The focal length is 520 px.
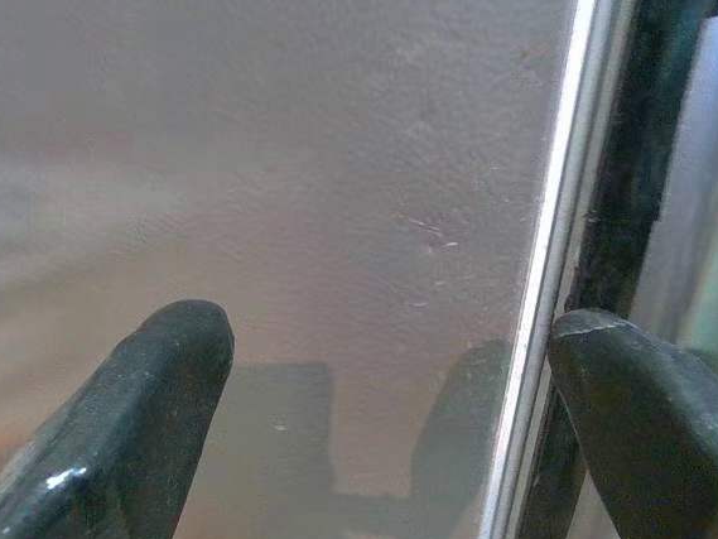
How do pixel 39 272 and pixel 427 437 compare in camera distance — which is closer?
pixel 427 437

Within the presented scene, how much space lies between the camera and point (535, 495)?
0.16 m

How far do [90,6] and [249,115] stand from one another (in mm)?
67

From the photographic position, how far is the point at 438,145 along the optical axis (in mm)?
134

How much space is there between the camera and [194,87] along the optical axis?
158 mm

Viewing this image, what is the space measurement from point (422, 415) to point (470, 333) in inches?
1.43

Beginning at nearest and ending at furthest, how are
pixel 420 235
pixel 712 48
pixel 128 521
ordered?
pixel 128 521
pixel 712 48
pixel 420 235

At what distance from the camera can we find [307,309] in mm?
171

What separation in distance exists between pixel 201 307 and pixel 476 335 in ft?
0.28

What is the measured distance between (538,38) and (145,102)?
4.81 inches

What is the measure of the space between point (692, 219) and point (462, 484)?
4.29 inches

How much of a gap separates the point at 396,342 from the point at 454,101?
74 mm

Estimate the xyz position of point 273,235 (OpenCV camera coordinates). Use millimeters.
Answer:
(-28, -11, 166)

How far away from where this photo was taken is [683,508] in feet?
0.21

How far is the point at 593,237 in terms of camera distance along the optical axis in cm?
13.0

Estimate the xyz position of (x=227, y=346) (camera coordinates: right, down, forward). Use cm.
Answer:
(-2.5, 1.5, 9.8)

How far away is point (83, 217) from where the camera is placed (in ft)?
0.66

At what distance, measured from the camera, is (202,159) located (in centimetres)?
16.6

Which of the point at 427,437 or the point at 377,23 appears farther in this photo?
the point at 427,437

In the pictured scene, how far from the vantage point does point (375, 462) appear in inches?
7.29

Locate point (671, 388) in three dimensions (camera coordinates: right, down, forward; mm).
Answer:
(42, 16, 69)

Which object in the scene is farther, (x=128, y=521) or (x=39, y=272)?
(x=39, y=272)

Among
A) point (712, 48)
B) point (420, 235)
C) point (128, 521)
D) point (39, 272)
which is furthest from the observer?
point (39, 272)
